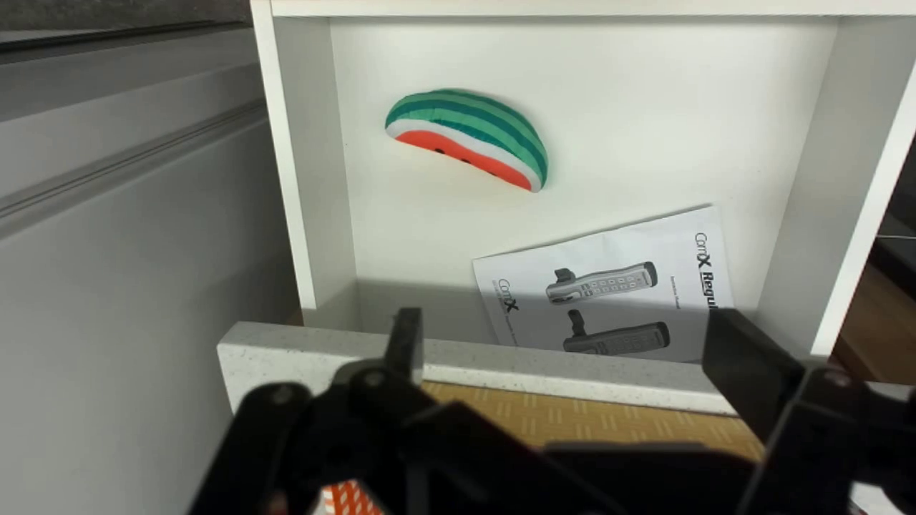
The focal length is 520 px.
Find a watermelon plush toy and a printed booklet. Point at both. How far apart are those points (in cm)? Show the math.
Watermelon plush toy: at (469, 136), depth ≈ 40.0 cm
Printed booklet: at (607, 285), depth ≈ 46.6 cm
Offset across the image ≈ 17.1 cm
Depth offset = 46.6 - 40.0 = 6.6 cm
Straight-line distance = √(offset across the image² + depth offset²) = √(17.1² + 6.6²) = 18.3 cm
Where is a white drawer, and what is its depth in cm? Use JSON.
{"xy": [645, 106], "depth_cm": 39.6}
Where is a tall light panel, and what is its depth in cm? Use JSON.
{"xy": [129, 321], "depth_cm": 40.0}
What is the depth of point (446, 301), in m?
0.51
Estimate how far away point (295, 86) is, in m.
0.38
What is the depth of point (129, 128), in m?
0.39
